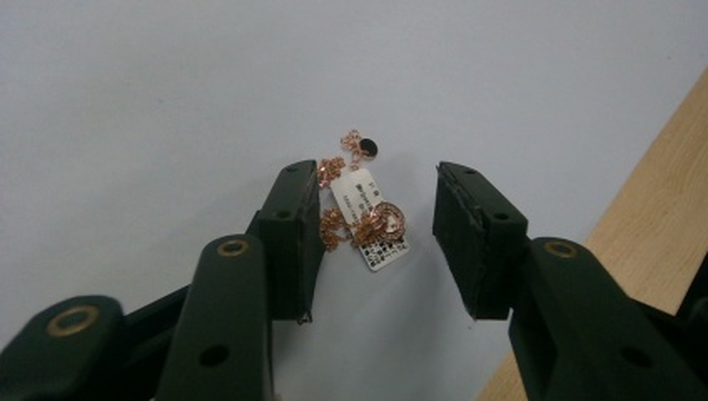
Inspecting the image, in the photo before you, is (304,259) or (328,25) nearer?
(304,259)

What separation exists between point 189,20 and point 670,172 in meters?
0.206

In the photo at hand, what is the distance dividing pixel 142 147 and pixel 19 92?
3.9 cm

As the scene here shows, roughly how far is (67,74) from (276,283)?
0.325ft

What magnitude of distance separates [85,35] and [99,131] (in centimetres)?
3.5

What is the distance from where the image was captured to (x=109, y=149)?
0.107 meters

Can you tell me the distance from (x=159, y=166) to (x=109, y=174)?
0.53 inches

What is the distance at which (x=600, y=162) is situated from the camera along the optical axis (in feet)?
0.462

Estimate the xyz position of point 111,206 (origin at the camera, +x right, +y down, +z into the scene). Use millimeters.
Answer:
(-69, 2, 102)

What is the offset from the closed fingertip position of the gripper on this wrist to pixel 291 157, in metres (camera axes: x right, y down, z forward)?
(-0.025, -0.009, 0.009)

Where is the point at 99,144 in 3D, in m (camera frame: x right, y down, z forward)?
(-0.076, -0.017, 0.107)

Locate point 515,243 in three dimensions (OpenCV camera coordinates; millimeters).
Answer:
(32, 8, 72)

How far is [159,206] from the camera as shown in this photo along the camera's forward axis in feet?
0.343

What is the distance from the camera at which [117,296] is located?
9.5cm

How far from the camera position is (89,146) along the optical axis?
0.348ft

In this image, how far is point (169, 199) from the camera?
0.106 metres

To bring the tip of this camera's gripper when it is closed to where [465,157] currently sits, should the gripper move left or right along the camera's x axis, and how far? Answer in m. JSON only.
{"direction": "right", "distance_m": 0.035}

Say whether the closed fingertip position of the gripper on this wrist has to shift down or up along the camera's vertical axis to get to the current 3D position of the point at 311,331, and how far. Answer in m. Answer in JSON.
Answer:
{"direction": "down", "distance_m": 0.041}

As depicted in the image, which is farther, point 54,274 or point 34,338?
point 54,274

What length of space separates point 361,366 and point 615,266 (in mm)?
110

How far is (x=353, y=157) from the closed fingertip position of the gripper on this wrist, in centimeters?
1.7

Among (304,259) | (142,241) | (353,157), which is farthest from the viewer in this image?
(353,157)

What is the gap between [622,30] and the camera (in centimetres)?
16.8

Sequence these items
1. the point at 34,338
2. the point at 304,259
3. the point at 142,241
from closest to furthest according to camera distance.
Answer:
1. the point at 34,338
2. the point at 304,259
3. the point at 142,241

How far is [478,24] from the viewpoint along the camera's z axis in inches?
5.99

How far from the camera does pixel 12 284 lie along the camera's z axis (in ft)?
0.301

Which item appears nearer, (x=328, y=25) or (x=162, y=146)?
(x=162, y=146)
